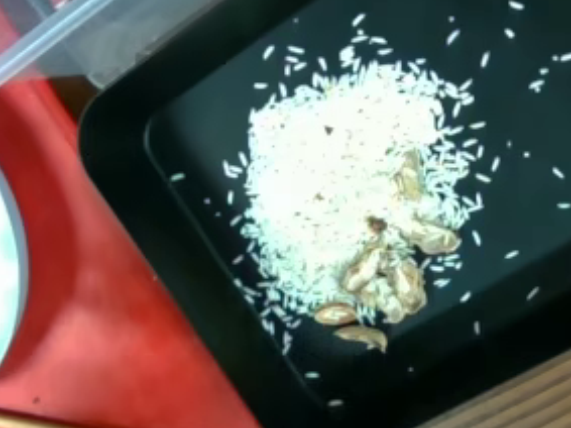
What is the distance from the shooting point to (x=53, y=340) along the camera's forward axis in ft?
1.156

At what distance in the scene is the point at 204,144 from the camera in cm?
31.0

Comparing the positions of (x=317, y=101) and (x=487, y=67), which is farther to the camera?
(x=317, y=101)

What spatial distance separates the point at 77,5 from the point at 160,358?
189mm

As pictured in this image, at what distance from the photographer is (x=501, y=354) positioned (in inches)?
11.09

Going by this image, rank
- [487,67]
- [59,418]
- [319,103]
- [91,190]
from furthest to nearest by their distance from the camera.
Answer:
1. [59,418]
2. [91,190]
3. [319,103]
4. [487,67]

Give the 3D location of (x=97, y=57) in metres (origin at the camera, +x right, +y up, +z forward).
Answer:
(-0.070, 0.059, 0.267)

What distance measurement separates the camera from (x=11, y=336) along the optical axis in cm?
33.1

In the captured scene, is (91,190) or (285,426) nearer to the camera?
(285,426)

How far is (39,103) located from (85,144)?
0.194 ft

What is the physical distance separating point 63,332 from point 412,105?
210mm

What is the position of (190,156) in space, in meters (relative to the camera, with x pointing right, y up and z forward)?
(-0.042, 0.026, 0.313)

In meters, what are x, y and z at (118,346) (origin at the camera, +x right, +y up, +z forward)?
(-0.083, -0.068, 0.343)

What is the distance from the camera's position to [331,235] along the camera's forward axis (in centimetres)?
29.7

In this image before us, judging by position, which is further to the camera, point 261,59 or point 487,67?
point 261,59

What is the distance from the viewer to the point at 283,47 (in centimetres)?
29.2

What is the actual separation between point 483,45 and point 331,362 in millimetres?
161

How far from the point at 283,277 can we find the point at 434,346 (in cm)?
7.8

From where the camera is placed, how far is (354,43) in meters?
0.284

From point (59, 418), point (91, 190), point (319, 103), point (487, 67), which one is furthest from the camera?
point (59, 418)

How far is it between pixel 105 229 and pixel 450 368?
0.587 ft

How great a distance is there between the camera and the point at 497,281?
286mm

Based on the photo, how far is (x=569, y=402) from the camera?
0.289 metres
